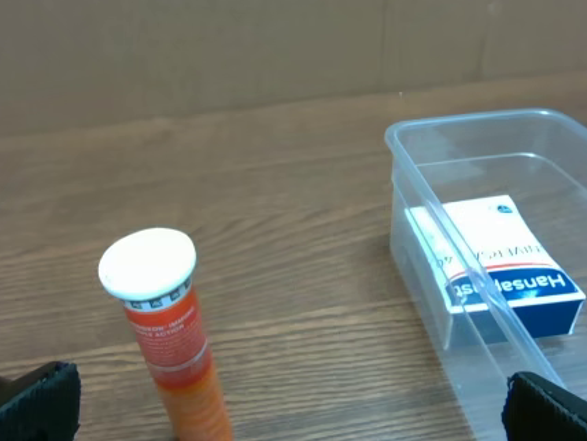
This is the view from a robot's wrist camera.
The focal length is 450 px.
closer to viewer the point at (92, 322) vs the point at (434, 408) ... The point at (434, 408).
depth offset the point at (147, 48) relative to the point at (423, 340) ... 25.1 centimeters.
depth reading for the point at (98, 285) ... 34.0 centimeters.
farther item, the point at (423, 268) vs the point at (342, 169) ... The point at (342, 169).
